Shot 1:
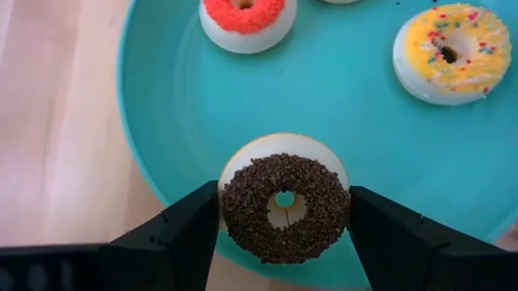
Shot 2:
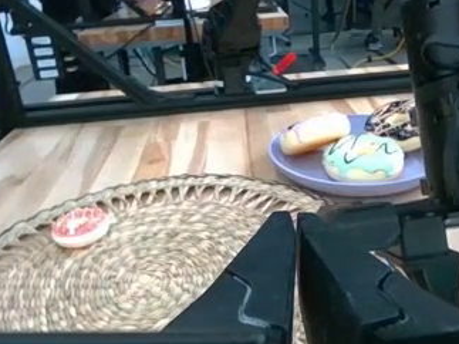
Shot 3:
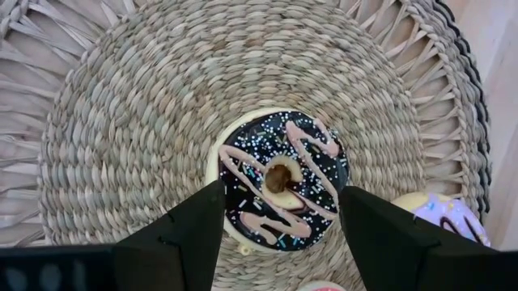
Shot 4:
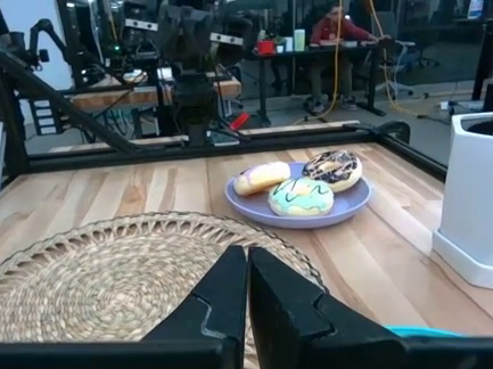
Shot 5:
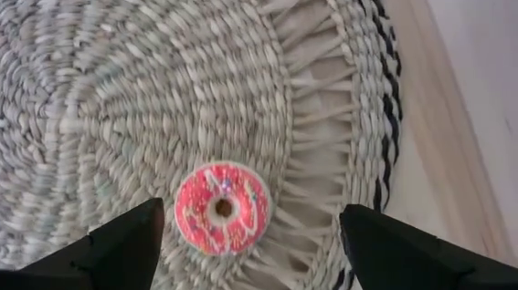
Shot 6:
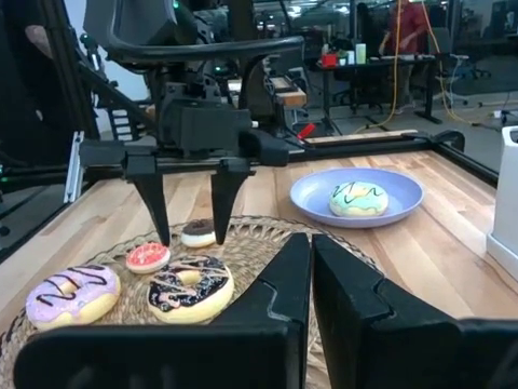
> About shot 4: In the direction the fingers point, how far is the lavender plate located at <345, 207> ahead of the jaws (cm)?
Roughly 35.2 cm ahead of the tips.
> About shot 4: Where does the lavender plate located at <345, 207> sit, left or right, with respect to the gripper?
right
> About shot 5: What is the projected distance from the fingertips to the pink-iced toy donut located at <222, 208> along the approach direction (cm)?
Around 3.4 cm to go.
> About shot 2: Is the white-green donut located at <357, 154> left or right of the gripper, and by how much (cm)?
8.8 cm to the right, approximately.
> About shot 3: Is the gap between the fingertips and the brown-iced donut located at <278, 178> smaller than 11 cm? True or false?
true
